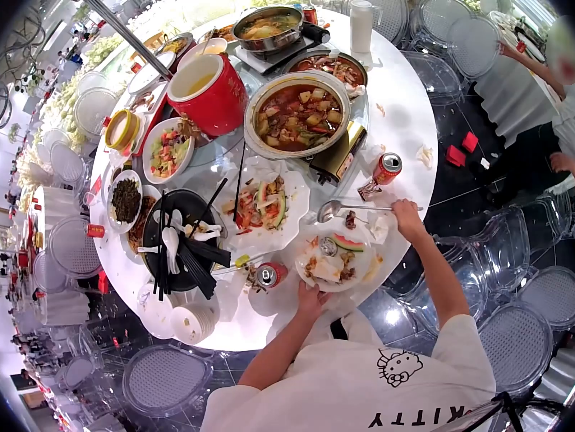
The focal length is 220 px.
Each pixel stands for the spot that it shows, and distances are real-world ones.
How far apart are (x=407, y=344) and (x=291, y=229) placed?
53.40 inches

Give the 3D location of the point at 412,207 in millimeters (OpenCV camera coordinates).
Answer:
(314, -23, 494)

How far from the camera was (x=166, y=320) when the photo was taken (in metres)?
0.613

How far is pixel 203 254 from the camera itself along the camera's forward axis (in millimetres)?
497

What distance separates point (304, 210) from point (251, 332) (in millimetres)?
425

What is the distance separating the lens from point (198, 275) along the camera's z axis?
48.2cm

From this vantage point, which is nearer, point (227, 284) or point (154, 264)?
point (154, 264)

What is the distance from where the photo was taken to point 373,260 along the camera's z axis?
0.576 metres

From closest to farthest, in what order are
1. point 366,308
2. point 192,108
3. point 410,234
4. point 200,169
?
point 410,234 → point 192,108 → point 200,169 → point 366,308

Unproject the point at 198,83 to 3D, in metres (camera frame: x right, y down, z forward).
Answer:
(-0.276, -0.410, 0.554)

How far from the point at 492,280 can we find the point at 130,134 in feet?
5.957

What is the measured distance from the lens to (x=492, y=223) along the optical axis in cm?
77.0

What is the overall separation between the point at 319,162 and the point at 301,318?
38.5cm

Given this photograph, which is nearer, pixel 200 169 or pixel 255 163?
pixel 255 163

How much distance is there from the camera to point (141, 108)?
2.298ft

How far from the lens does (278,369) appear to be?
0.383 m

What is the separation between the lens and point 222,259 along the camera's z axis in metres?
0.467

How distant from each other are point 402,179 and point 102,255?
1.354 meters

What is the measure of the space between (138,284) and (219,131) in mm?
716

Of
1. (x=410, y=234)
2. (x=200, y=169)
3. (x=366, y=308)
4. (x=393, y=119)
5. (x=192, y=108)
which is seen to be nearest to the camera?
(x=410, y=234)

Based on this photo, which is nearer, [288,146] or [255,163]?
[288,146]

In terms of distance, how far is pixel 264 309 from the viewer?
639 mm

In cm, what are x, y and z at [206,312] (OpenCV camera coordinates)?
(-24.9, 29.4, 60.0)
